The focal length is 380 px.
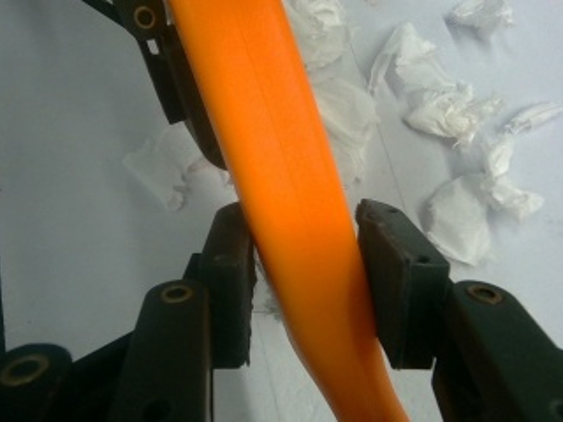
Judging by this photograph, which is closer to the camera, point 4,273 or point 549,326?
point 4,273

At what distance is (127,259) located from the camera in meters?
0.177

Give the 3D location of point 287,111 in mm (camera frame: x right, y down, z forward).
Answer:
(1, -21, 79)

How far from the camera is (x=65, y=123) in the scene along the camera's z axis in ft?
0.623

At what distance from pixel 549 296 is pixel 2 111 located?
30.2cm

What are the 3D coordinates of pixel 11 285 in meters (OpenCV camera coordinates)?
(-0.121, 0.034, 0.167)

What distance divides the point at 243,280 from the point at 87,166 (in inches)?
5.79

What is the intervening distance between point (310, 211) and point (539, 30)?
0.908ft

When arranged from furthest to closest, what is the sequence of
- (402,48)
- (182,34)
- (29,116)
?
(402,48) → (29,116) → (182,34)

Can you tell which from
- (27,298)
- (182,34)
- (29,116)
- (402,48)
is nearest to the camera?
(182,34)

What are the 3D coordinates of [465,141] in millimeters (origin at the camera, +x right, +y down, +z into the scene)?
(106, -40, 222)

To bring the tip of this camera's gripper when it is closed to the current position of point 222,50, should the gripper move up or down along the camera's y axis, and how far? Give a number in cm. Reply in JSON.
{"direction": "up", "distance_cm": 4.1}

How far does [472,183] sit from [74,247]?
8.24 inches

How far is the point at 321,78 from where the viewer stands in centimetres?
21.5

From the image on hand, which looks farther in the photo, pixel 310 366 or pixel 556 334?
pixel 556 334

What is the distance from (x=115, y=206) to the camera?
18.3 centimetres

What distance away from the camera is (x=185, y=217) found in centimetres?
18.7

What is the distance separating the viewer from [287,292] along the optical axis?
0.086 m

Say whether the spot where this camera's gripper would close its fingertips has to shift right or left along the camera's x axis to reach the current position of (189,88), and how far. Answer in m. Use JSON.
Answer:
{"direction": "left", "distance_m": 0.030}

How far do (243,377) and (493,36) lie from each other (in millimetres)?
261

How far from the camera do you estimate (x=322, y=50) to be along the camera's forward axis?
0.214 m

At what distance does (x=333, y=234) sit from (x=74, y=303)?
140mm

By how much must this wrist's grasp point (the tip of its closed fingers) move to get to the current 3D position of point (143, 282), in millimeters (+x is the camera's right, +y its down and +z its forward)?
(-70, 25, 63)

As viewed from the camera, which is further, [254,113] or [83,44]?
[83,44]

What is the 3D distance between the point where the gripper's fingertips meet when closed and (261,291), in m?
0.077

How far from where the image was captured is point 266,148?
0.080 metres

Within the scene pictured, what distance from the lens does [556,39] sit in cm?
26.3
